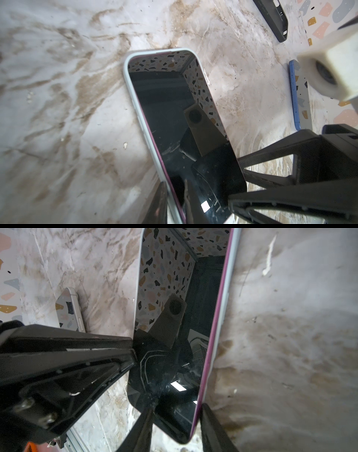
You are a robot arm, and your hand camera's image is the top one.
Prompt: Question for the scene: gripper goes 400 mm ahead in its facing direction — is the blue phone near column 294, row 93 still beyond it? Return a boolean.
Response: False

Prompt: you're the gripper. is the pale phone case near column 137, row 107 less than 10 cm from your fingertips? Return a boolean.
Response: True

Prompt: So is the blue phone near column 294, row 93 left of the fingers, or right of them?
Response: Right.

